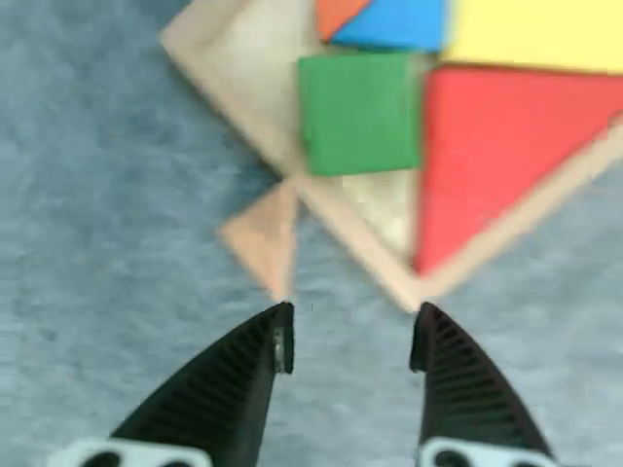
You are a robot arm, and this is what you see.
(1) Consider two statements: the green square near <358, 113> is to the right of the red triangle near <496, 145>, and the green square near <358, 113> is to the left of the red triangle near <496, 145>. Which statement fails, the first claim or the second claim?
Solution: the first claim
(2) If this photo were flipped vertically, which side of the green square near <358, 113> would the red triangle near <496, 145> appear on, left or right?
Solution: right
